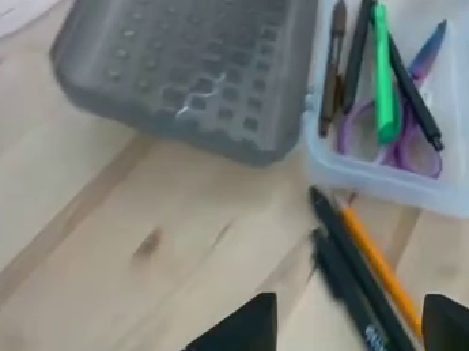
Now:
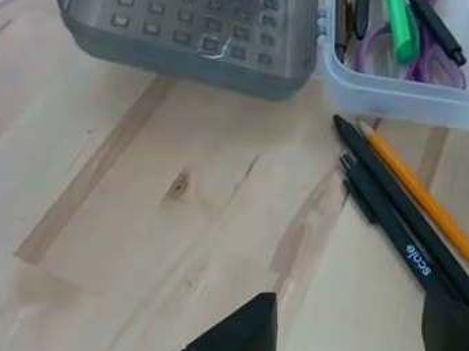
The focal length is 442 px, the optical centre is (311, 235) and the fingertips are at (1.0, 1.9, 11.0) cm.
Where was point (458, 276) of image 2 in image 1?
out of view
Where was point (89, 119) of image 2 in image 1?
[68, 167]
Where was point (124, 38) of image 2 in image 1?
[113, 94]
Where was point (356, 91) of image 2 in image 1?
[334, 171]
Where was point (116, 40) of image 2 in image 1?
[105, 95]
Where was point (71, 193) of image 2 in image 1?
[39, 243]
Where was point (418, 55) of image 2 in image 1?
[399, 135]
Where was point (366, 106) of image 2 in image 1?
[342, 183]
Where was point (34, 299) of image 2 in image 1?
out of view
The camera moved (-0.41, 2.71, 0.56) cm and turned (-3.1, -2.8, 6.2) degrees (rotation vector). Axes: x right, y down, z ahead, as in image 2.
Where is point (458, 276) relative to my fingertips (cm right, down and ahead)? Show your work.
Same point in image 1: out of view, so can't triangulate
Depth ≈ 24.0 cm
Right of the camera = (x − centre x) × depth ÷ focal length = (458 − 311) × 24.0 ÷ 442 = 8.0 cm
Down from the camera = (y − centre y) × depth ÷ focal length = (276 − 235) × 24.0 ÷ 442 = 2.2 cm
Offset = (right, down, depth) − fingertips = (8.0, 2.2, 24.0) − (1.0, 1.9, 11.0) = (7.0, 0.3, 13.0) cm
Between the fingers? no
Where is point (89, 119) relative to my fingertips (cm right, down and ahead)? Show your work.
Same point in image 1: (68, 167)
Lens distortion: small
Without the rotation = (68, 167) rotated by (3.1, 2.8, -6.2) degrees = (87, 170)
Disparity in y = 170 − 119 = 51 px
Pixels from centre = 170 − 235 = -65 px
Depth = (focal length × move down − pixels from centre × move ahead) ÷ disparity = (442 × 2.71 − (-65) × 0.56) ÷ 51 = (1197.82 − (-36.4)) ÷ 51 = 1234.22 ÷ 51 = 24.2 cm
Right of the camera ≈ -12.2 cm
Down from the camera ≈ -6.5 cm
Offset = (right, down, depth) − fingertips = (-12.2, -6.5, 24.2) − (1.0, 1.9, 11.0) = (-13.2, -8.4, 13.2) cm
Between the fingers? no
